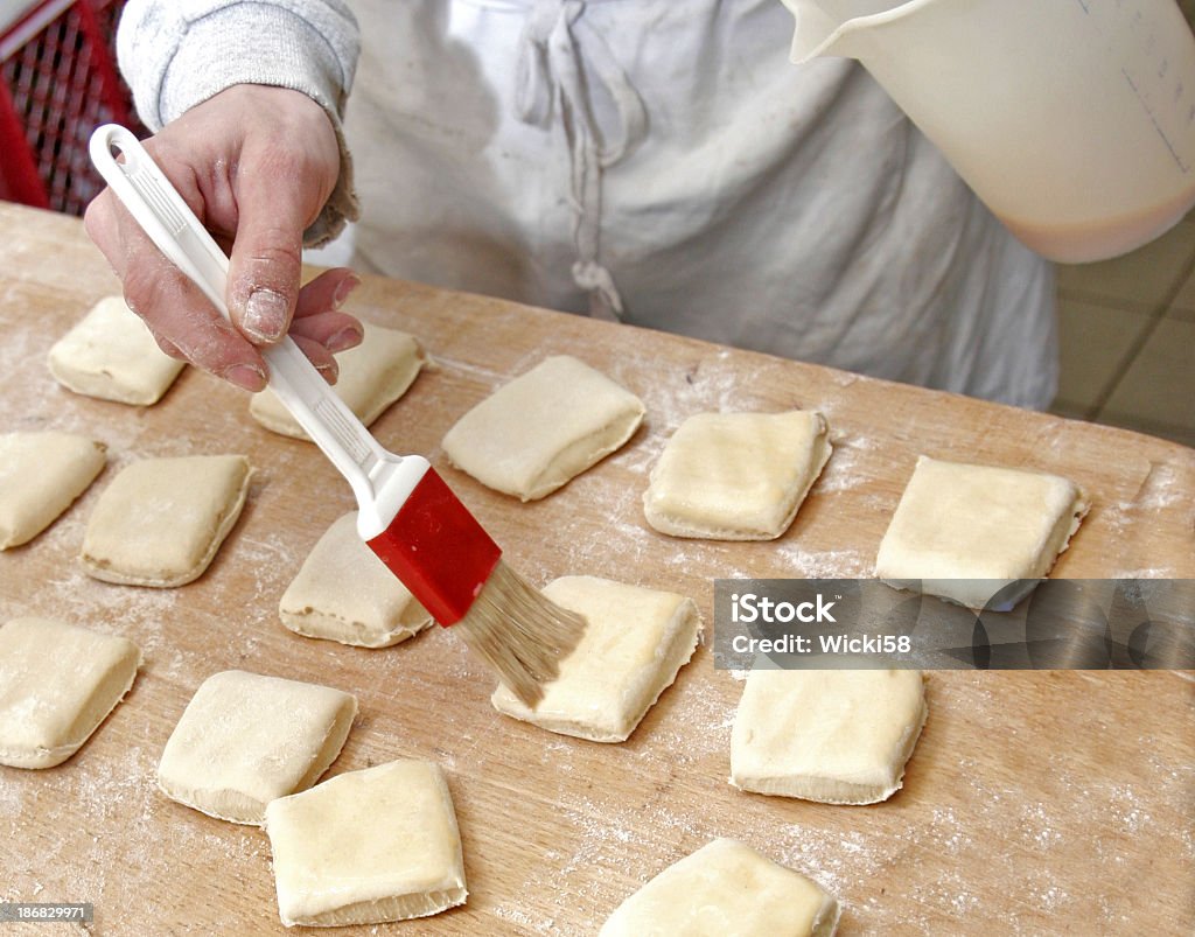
> Is distance camera to the white brush handle smaller than 0.3 m? Return a boolean.
false
> Is distance camera to the pastry brush smaller than 0.3 m? Return a boolean.
false
> Is distance camera to the square dough piece at (x=977, y=530) smaller than 0.3 m? Return a boolean.
false
> Is distance camera to pixel (x=926, y=556) smaller than 0.5 m? Return a boolean.
false
> Is distance camera to pixel (x=560, y=507) smaller than 0.5 m? Return a boolean.
false
> Is distance camera to pixel (x=183, y=137) smaller than 0.31 m? Return a boolean.
false
> Guess how far pixel (x=1053, y=127) is from the lens. Give it in metres. Roughly is fine.
0.60
